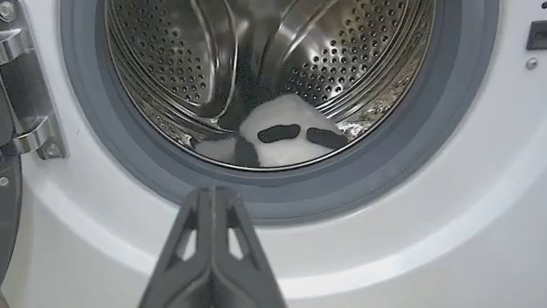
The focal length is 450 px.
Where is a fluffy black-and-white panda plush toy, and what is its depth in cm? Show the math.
Position in the image: (284, 137)
Endpoints: (217, 161), (324, 116)
Span in the image = √((324 - 217)² + (161 - 116)²) = 116 px
Actual span ≈ 14.6 cm
Depth = focal length · actual span / span in the image = 450 · 14.6 / 116 = 56.6 cm
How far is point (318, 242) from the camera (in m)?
0.451
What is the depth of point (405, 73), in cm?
43.4
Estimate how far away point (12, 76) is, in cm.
37.1
